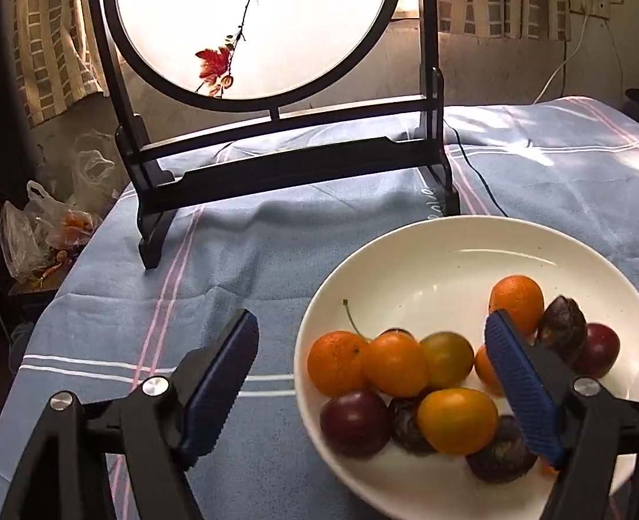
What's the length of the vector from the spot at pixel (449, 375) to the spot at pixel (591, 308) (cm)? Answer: approx 13.9 cm
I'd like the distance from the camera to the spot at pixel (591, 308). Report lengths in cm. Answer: Approximately 22.0 cm.
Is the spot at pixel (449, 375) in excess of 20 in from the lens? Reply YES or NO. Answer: NO
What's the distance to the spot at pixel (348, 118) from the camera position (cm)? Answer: Looks like 35.0 cm.
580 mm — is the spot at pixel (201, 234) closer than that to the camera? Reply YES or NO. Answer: YES
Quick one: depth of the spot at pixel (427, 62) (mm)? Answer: Looks like 311 mm.
